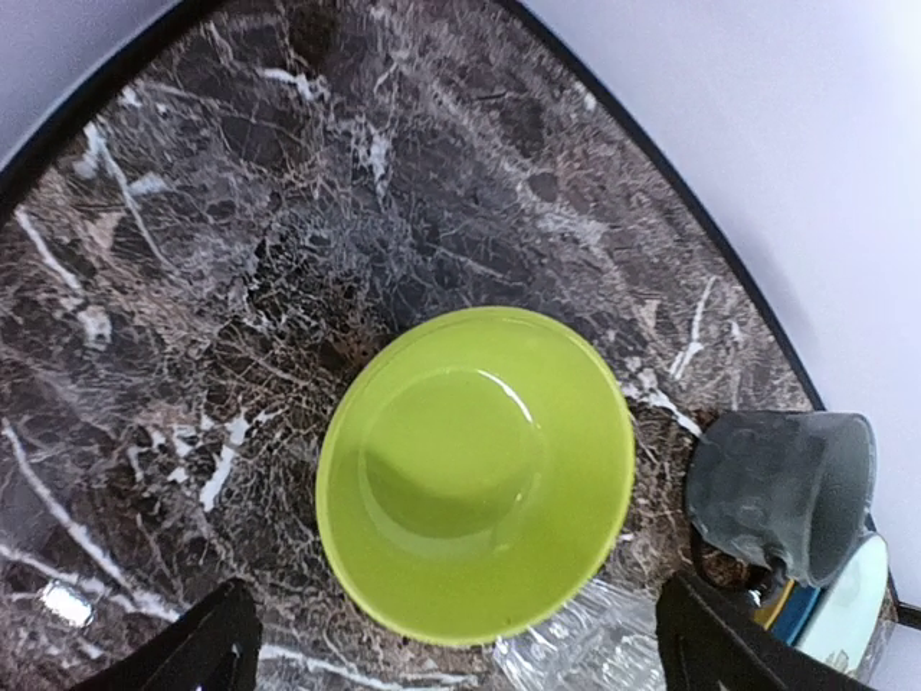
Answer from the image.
Nudging the dark grey mug sideways with fingers on its left side in the camera's view: toward the gripper or away from the gripper?
away from the gripper
Measuring x from the photo's centre, increasing to the right, is the dark grey mug's horizontal error positive or negative?
positive
